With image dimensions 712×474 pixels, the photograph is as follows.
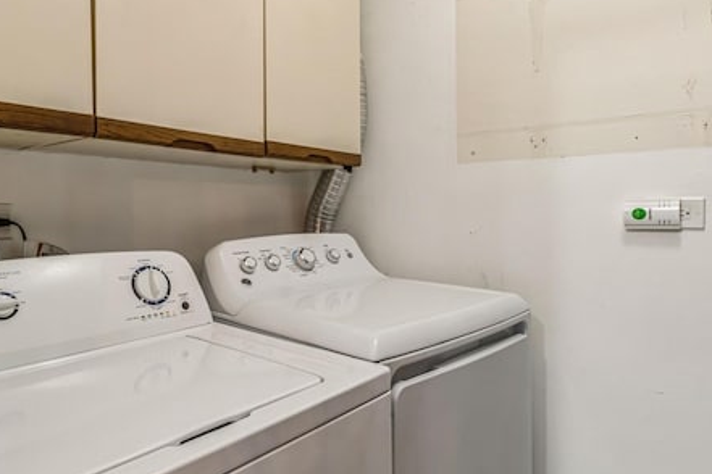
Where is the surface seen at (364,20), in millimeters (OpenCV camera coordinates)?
(23, -770, 1760)

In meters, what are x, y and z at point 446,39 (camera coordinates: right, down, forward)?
(0.28, -0.62, 1.58)

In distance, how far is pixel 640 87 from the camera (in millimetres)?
1290

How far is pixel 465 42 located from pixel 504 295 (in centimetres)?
78

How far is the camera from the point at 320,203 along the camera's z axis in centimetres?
170

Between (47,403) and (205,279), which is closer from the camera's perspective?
(47,403)

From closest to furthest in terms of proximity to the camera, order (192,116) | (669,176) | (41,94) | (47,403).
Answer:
(47,403) → (41,94) → (192,116) → (669,176)

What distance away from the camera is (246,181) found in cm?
165

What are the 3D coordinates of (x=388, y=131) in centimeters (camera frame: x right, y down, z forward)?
(10, -36, 172)

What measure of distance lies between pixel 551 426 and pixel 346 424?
94 cm

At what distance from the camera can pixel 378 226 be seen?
1.76 m

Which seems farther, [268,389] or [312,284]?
[312,284]

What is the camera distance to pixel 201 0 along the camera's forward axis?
1.07 metres

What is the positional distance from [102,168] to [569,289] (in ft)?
4.26

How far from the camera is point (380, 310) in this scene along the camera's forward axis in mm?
1126

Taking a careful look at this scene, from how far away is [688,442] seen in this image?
129cm

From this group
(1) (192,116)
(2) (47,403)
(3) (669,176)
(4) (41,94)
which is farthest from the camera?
(3) (669,176)

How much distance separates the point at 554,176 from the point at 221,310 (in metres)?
0.96

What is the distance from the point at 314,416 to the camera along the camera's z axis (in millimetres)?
698

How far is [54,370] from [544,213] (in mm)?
1253

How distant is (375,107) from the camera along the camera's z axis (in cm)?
175

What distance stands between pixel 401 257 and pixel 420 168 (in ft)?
1.00

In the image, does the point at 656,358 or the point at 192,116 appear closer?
the point at 192,116
